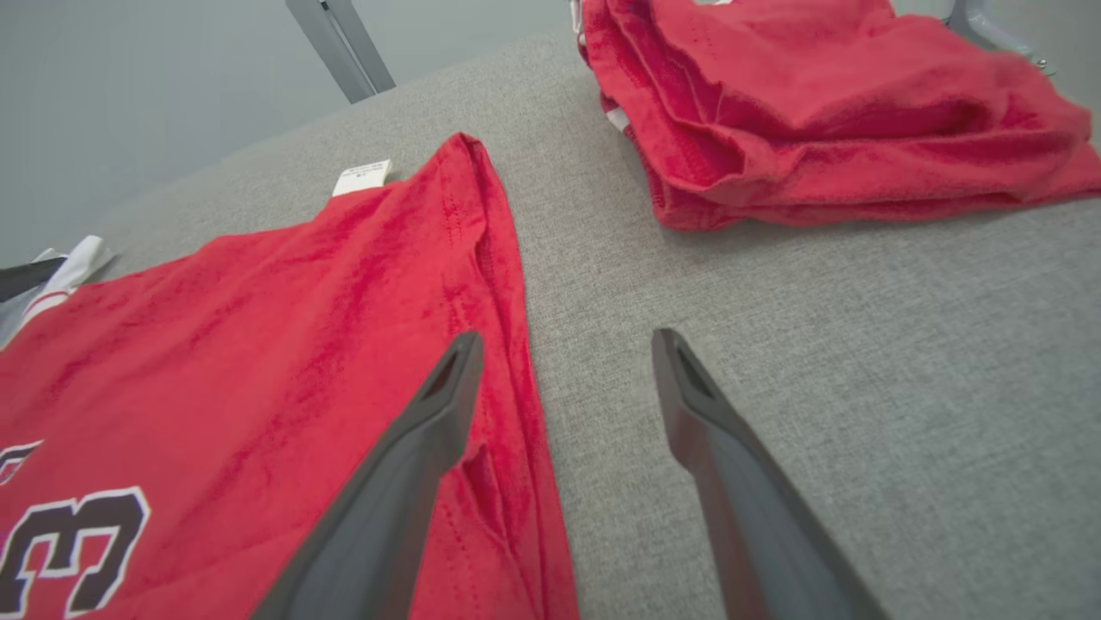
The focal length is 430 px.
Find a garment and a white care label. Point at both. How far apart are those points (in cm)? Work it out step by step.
Garment: pixel (196, 416), depth ≈ 16.4 cm
White care label: pixel (365, 177), depth ≈ 22.3 cm
Difference across the image ≈ 12.0 cm
Depth difference = 22.3 - 16.4 = 5.9 cm
Total distance = √(difference across the image² + depth difference²) = √(12.0² + 5.9²) = 13.4 cm
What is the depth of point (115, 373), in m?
0.184
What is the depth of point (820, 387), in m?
0.125
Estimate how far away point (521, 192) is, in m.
0.202
